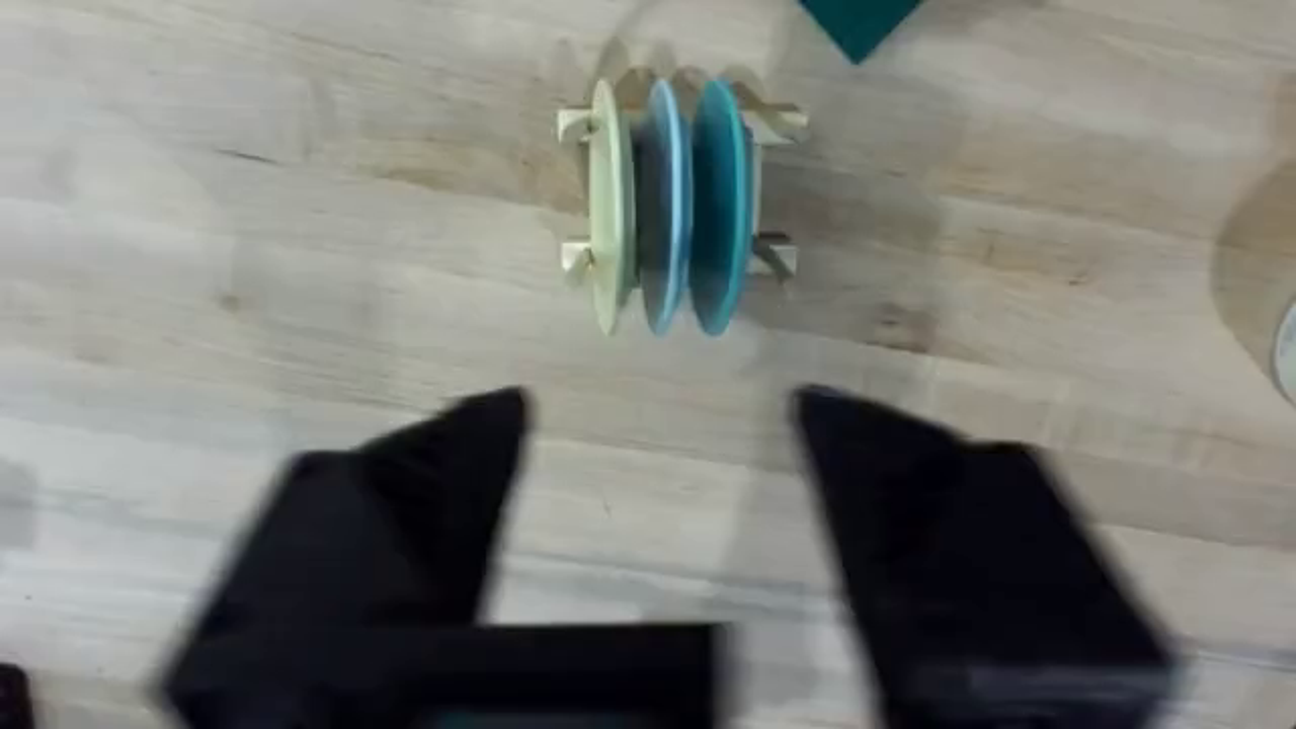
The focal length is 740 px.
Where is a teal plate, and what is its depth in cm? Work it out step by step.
Pixel: (721, 140)
Edge pixels: (718, 335), (725, 84)
Size in pixels = sqrt((725 - 718)**2 + (335 - 84)**2) = 251 px
Real size ~ 10.4 cm
Depth = focal length * real size / size in pixels = 740 * 10.4 / 251 = 30.7 cm
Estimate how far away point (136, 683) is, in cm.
51.8
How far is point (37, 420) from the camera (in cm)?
44.9
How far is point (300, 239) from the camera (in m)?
0.410
